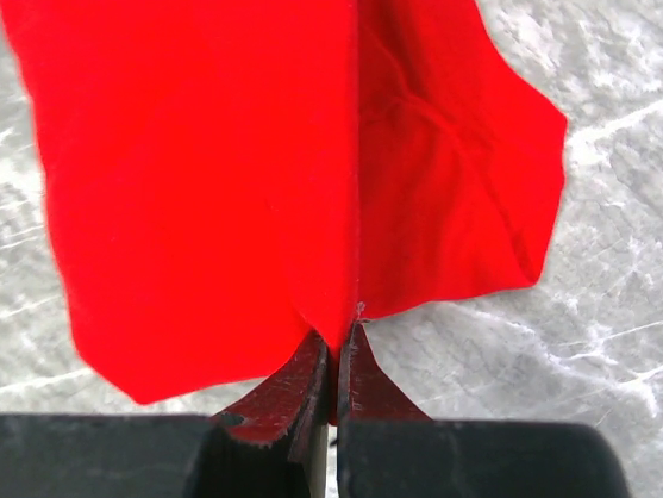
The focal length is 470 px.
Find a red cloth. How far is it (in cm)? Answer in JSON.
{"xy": [267, 161], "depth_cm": 19.8}
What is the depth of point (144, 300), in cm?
22.7
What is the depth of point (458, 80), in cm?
20.5
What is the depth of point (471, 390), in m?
0.233
